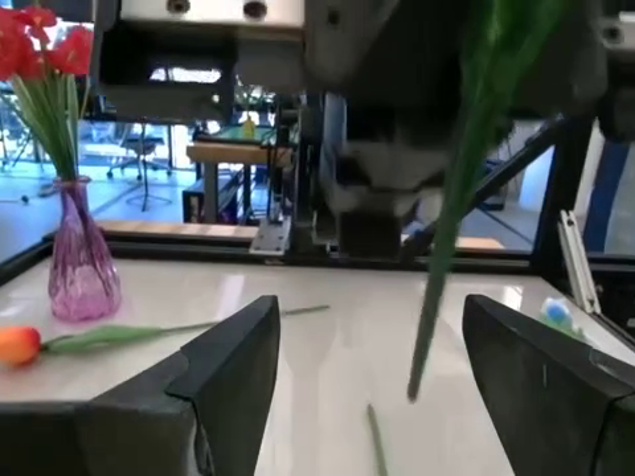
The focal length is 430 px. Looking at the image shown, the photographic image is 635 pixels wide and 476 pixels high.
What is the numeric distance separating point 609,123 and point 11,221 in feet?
13.133

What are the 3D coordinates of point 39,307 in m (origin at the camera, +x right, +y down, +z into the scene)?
(-0.302, 0.075, 0.471)

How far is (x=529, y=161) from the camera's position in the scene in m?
0.594

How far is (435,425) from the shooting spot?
33.1cm

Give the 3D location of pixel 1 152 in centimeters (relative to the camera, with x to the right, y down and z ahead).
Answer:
(-310.0, -83.9, 428.7)

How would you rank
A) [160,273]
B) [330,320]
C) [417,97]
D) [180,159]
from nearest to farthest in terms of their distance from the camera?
[417,97] → [330,320] → [160,273] → [180,159]

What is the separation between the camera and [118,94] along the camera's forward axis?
0.354 ft

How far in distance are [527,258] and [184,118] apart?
673mm

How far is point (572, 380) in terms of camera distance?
63mm

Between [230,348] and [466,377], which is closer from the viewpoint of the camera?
[230,348]

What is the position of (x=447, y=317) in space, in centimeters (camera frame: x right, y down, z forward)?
(15.5, 9.5, 50.2)

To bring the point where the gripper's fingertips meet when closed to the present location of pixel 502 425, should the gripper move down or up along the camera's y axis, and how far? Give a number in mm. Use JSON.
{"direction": "down", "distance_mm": 18}

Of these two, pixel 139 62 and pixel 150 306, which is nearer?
pixel 139 62

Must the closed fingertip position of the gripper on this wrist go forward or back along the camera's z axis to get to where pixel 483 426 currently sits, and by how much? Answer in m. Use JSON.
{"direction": "forward", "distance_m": 0.223}

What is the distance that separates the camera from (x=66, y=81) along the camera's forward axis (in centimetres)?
37.8

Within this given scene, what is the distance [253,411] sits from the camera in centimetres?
8.4

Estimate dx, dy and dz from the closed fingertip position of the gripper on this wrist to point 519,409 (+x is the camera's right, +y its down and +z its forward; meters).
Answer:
(0.024, 0.012, -0.030)

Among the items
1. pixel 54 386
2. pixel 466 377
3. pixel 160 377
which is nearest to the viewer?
pixel 160 377

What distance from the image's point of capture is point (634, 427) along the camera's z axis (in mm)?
52

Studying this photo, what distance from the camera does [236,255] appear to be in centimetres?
62.3

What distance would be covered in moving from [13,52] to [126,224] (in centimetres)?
41.1

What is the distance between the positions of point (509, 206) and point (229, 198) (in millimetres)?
3406

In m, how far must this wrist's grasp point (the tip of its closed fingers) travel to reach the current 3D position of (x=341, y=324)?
0.373

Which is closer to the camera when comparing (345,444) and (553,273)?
(345,444)

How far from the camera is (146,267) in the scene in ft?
1.953

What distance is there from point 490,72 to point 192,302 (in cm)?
46.2

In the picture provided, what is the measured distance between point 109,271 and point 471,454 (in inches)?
15.40
